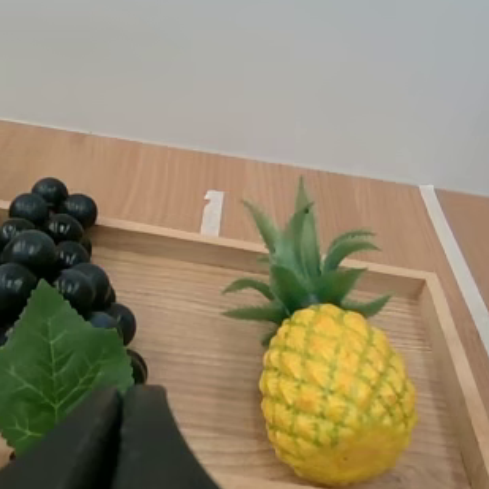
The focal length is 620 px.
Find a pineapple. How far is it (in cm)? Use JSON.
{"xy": [336, 385], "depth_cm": 21.5}
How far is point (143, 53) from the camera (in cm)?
44.9
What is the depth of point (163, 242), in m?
0.35
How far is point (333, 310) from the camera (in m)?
0.24
